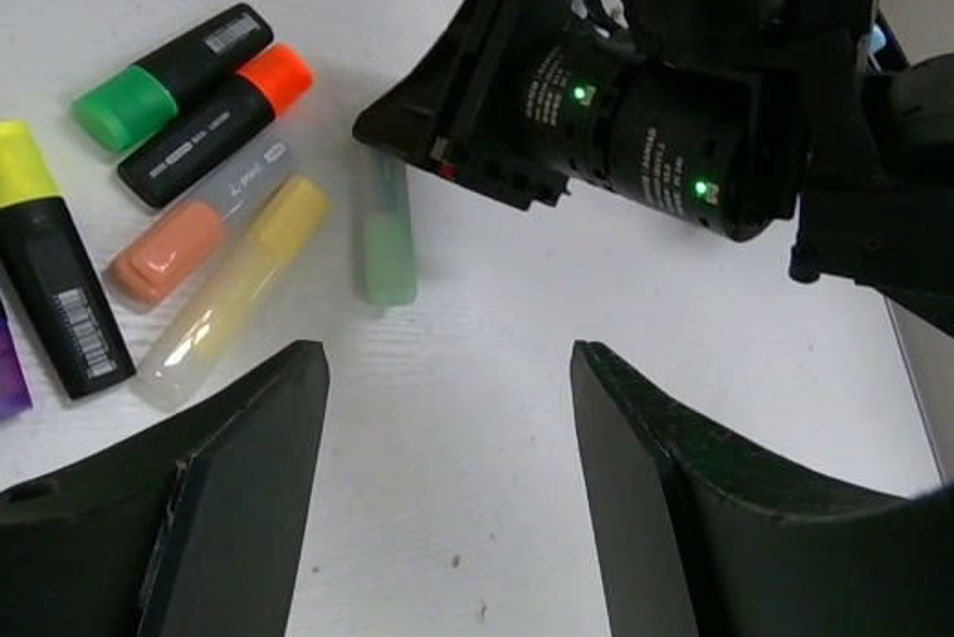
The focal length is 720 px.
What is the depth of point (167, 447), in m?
0.089
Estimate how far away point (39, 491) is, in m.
0.073
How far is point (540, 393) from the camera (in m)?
0.397
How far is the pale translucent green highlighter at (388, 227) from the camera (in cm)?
37.5
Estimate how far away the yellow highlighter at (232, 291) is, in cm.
31.0
